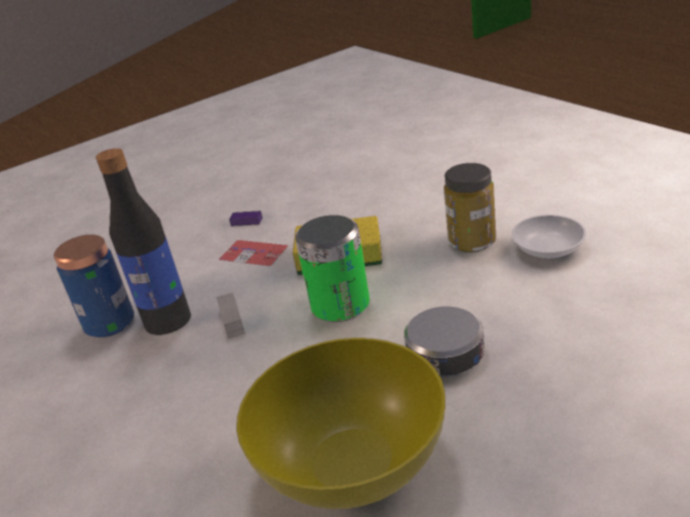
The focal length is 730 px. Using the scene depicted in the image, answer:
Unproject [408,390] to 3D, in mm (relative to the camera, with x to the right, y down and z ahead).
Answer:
(61, 128, 709)

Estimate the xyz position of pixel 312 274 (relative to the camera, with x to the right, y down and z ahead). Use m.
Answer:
(-0.037, 0.018, 0.843)

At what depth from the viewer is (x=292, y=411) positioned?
2.365 ft

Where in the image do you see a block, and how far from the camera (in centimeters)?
(230,315), 88.4 centimeters

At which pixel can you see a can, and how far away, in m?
(333, 268), 0.831 m

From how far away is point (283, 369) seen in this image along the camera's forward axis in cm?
72.0

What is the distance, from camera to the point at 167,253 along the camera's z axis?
0.875m

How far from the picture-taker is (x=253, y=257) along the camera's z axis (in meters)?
1.030

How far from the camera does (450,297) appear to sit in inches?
34.77

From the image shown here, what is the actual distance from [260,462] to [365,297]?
0.911 feet

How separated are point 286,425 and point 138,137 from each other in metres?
0.955

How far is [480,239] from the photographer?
94.2cm

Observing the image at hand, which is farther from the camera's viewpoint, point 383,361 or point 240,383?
point 240,383

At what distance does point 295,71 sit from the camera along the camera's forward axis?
1.716 meters

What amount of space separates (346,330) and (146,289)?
24.1 centimetres

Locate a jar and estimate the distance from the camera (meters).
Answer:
(93, 285), 0.879 meters

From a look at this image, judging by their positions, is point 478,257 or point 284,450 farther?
point 478,257

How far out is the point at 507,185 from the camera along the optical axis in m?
1.099

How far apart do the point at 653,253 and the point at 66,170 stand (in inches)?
41.50

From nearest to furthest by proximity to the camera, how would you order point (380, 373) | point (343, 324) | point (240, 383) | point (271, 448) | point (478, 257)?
1. point (271, 448)
2. point (380, 373)
3. point (240, 383)
4. point (343, 324)
5. point (478, 257)
